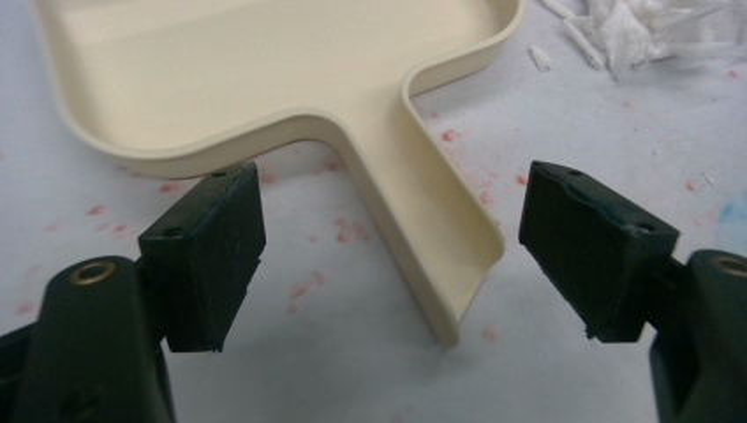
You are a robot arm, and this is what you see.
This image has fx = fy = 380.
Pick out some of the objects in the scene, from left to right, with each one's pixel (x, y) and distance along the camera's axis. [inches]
beige plastic scoop: [180, 89]; 5.7 in
white crumpled plastic: [619, 36]; 7.1 in

